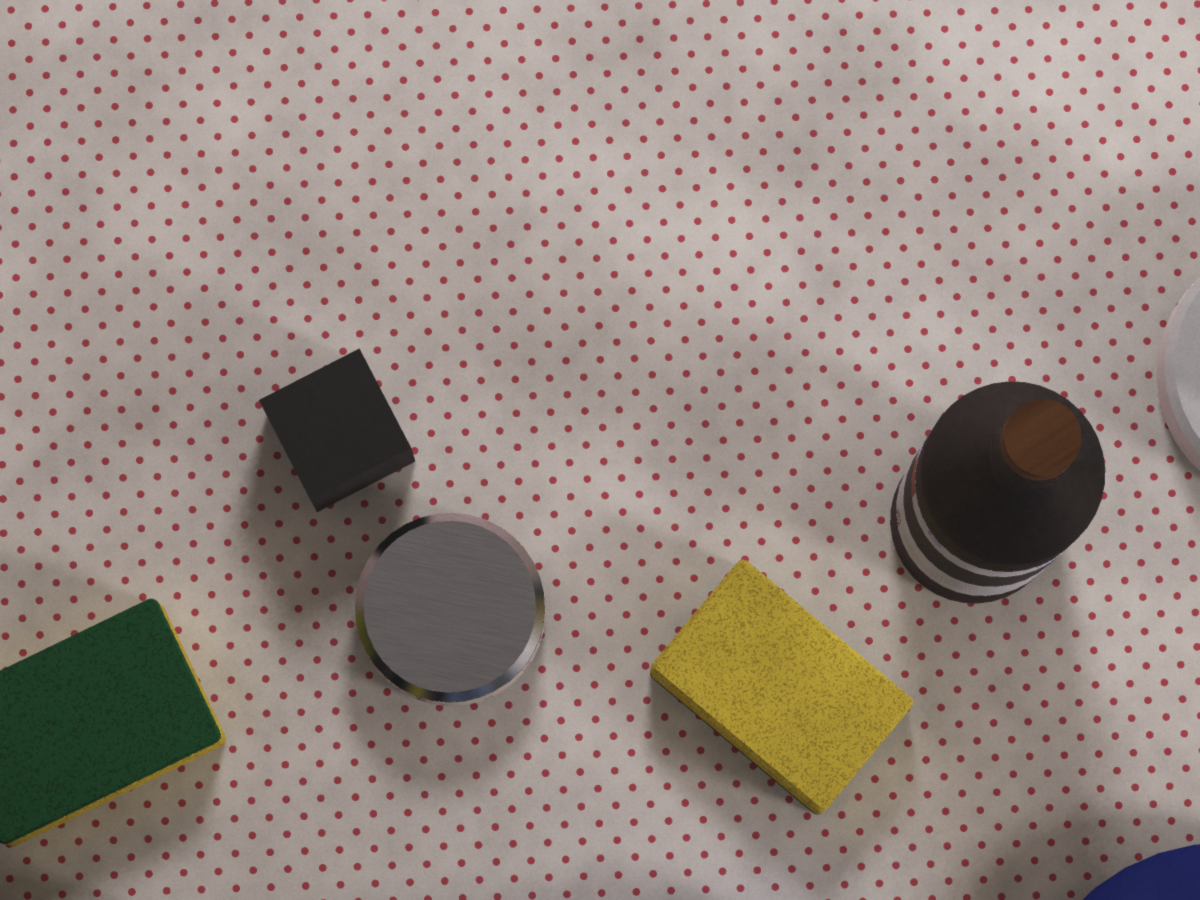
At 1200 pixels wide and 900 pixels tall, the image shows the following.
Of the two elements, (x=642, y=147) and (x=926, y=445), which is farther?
(x=642, y=147)

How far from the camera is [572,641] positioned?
1981 millimetres

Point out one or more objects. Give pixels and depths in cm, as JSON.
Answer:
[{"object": "bottle", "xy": [997, 492], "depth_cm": 175.6}, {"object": "sponge", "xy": [97, 720], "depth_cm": 194.0}]

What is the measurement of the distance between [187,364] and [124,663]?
0.478 feet

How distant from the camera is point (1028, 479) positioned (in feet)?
5.611

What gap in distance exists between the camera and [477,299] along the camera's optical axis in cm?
200.0

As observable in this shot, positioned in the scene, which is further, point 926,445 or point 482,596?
point 482,596

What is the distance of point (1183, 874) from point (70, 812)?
497 millimetres

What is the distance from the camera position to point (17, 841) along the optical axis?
194.8 cm

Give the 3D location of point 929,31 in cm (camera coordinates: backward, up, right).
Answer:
(-201.6, 19.3, 15.2)

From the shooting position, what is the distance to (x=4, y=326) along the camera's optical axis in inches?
78.63

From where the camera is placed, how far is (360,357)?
1.945 metres

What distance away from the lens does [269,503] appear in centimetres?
198.8

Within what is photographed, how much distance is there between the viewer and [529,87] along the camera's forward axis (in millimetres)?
2012

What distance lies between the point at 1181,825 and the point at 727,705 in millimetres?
215

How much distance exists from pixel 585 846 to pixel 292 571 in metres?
0.182

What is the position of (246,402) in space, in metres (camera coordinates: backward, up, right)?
(-1.993, 0.022, -0.162)
